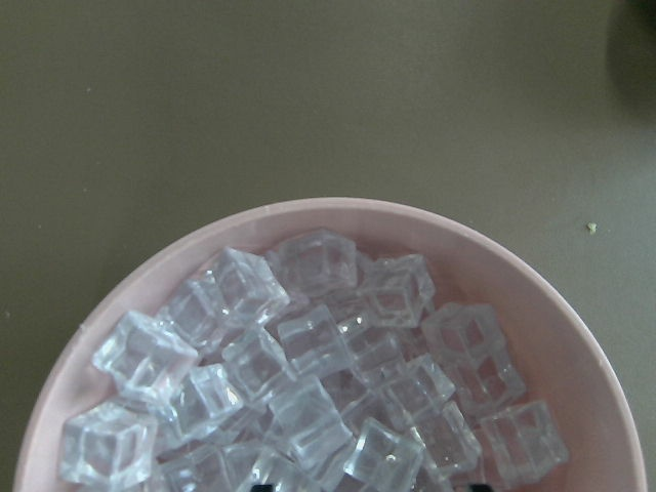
What's the camera's distance to the cubes at pixel (306, 368)?
a. 19.0 cm
b. 10.6 cm
a
Please tell me the depth of pixel (404, 69) as seen from the camera.
a. 17.8 cm
b. 26.2 cm
c. 12.1 cm
b
Tell me how far into the scene pixel (258, 70) sits, measured from the camera.
a. 186.6 cm
b. 96.4 cm
c. 25.7 cm
d. 49.8 cm
c
If I'm looking through this camera, how far away is pixel (516, 18)?
a. 26.8 cm
b. 46.4 cm
c. 15.4 cm
a
Calculate the distance from the cubes at pixel (306, 368) to pixel (317, 338). (in centimetres)
1.2 cm
What's the depth to pixel (493, 38)?
a. 39.1 cm
b. 26.6 cm
b
